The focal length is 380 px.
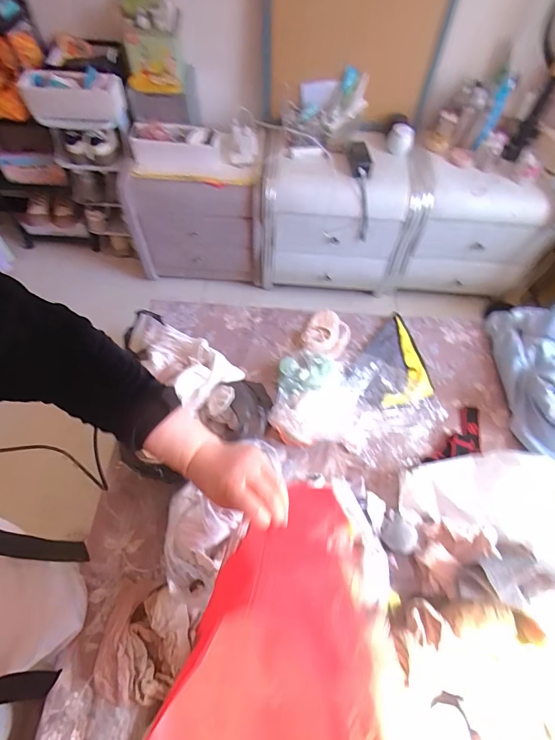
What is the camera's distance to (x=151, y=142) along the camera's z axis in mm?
1185

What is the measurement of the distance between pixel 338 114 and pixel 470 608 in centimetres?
135.4

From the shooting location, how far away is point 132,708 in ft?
1.997

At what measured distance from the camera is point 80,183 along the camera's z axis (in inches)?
52.25

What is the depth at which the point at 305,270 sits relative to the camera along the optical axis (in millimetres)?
1439

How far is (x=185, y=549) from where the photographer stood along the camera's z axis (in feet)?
1.937

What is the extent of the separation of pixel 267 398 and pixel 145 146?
36.42 inches

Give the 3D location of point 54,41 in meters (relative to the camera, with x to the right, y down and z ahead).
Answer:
(-0.712, -1.046, 1.201)

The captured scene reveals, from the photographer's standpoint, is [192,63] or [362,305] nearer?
[192,63]

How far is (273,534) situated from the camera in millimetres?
430

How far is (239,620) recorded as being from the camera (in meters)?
0.405

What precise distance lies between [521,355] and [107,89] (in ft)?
4.409

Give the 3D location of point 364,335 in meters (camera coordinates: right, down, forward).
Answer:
(0.237, -0.092, 1.020)

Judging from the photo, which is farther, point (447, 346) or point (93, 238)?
point (93, 238)

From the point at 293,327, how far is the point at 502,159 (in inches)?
36.51

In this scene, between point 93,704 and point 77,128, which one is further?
point 77,128

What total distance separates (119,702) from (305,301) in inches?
53.03

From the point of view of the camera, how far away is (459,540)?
27.67 inches

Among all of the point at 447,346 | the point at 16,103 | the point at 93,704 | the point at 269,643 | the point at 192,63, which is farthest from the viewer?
the point at 192,63

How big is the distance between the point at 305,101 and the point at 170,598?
1.525m

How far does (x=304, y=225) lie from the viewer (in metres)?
1.271

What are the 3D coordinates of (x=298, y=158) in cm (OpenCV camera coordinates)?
(7.0, -69.9, 124.3)

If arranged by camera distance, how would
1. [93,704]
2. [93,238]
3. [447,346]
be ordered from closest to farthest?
[93,704] → [447,346] → [93,238]
